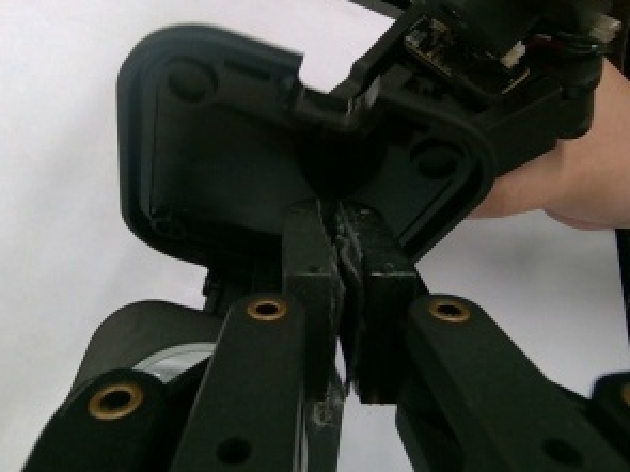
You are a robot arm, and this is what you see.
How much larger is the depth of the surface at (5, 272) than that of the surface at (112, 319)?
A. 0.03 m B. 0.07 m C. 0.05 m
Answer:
B
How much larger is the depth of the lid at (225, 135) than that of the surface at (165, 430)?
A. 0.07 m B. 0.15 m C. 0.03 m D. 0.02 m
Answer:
C
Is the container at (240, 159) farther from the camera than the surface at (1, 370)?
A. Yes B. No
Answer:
B
